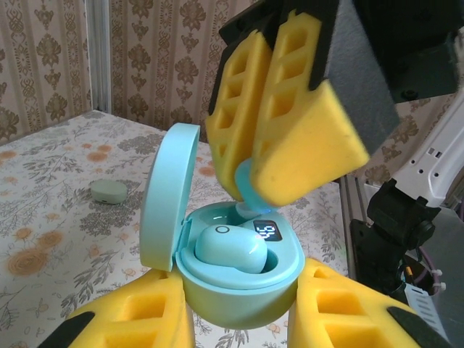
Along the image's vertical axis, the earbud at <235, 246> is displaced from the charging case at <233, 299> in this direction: up.
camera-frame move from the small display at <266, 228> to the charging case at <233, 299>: 0.5 inches to the left, 0.5 inches down and 1.1 inches back
